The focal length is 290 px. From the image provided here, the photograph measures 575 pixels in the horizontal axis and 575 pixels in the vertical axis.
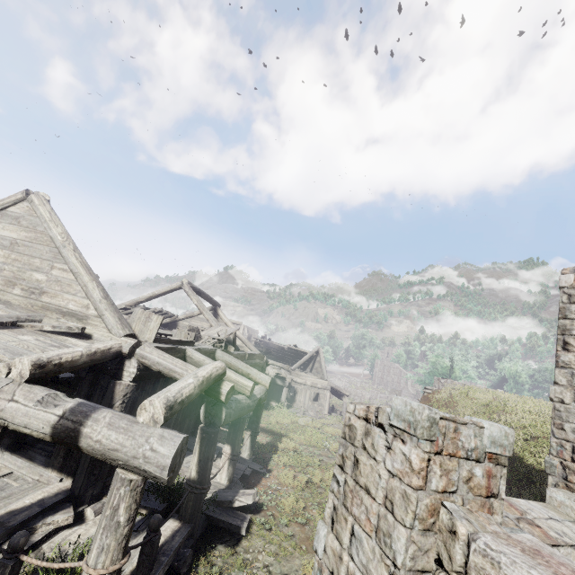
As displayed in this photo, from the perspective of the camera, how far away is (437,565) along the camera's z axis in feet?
8.60

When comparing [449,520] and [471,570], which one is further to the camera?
[449,520]

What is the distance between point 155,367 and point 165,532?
300 centimetres

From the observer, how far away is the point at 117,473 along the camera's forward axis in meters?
3.80

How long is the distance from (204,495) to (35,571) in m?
2.51

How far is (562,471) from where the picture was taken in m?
5.22

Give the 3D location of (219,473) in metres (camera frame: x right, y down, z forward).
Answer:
(-1.81, 4.98, 7.68)

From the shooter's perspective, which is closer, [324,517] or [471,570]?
[471,570]

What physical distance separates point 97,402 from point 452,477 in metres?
6.72

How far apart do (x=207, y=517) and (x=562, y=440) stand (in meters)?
7.17

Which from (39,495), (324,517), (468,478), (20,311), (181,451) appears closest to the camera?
(468,478)

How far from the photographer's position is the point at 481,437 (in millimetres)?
3053

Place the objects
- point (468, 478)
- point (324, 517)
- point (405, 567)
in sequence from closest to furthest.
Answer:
point (405, 567) < point (468, 478) < point (324, 517)

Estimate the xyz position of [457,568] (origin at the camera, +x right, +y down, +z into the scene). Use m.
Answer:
(1.46, 2.41, 2.47)

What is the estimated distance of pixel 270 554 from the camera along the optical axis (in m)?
5.62

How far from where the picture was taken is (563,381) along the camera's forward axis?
5.61 meters

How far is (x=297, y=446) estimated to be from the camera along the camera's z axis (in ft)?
39.9

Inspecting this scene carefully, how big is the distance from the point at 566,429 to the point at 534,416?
6.83m

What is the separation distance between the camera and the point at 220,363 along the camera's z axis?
6461 mm

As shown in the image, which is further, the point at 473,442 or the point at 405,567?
the point at 473,442

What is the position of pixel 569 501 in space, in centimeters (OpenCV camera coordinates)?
(456, 347, 465)

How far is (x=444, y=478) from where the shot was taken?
2.81m

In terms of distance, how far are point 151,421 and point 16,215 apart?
25.8 feet
